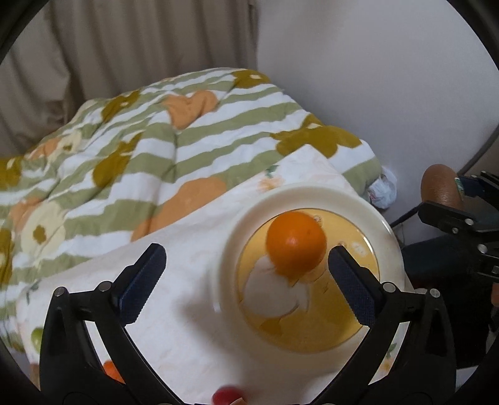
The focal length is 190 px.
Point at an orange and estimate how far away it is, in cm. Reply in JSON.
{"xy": [295, 244], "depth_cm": 14.9}
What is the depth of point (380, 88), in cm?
46.2
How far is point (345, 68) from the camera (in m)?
0.547
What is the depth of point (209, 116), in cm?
64.3
